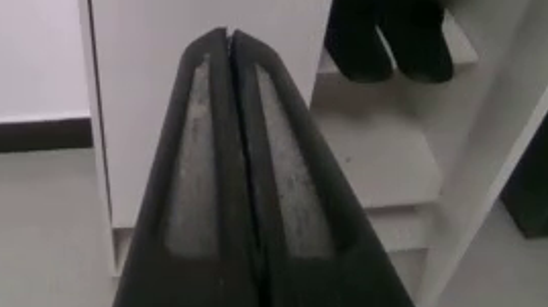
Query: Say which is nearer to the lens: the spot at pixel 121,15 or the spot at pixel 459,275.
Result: spot at pixel 121,15
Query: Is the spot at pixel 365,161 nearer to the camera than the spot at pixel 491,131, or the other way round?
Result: spot at pixel 491,131
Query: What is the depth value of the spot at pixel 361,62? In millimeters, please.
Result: 791
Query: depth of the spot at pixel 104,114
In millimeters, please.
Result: 663
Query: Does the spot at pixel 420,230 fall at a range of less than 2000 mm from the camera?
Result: yes
